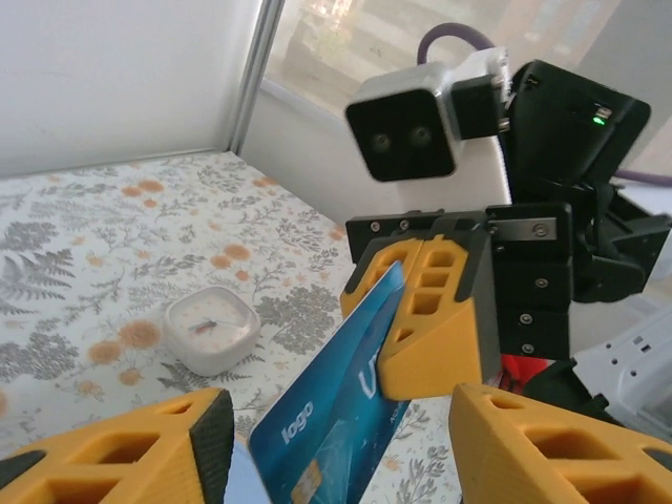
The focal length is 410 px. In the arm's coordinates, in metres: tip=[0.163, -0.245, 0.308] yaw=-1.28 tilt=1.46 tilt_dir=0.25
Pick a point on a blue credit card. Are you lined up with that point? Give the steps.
Blue credit card: pixel (318, 445)
Spot straight below the gripper: (313, 452)
Error right in the image ≈ 0.001 m
Error up in the image ≈ 0.003 m
Image right, in the arm's axes = (cos(yaw), sin(yaw)) = (cos(-1.28), sin(-1.28)) = (0.287, -0.958)
Image up, in the arm's axes = (-sin(yaw), cos(yaw)) = (0.958, 0.287)
Move = error right · image right + error up · image up = 0.001 · (0.287, -0.958) + 0.003 · (0.958, 0.287) = (0.003, 0.000) m
Goal = tip + move = (0.163, -0.245) + (0.003, 0.000) = (0.166, -0.245) m
Distance to move = √(0.003² + 0.000²) = 0.003 m
Lined up (within 0.02 m)? 0.003 < 0.02, so yes
